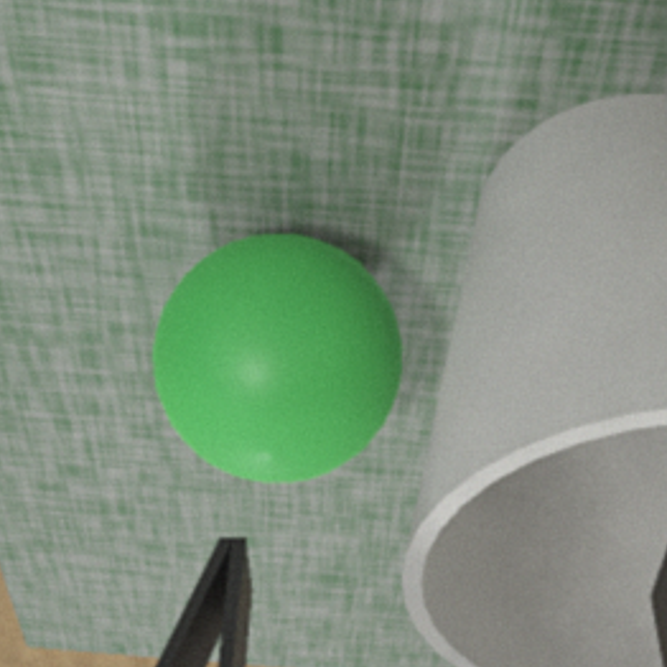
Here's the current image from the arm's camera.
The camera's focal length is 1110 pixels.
(1) Along the viewing direction, how far away is the ball located at (278, 357)?
Solution: 204 mm.
(2) What is the distance between the camera and point (283, 171)?
Solution: 228 mm.
(3) Give the depth of point (82, 253) relative to the camera.
Solution: 248 mm.
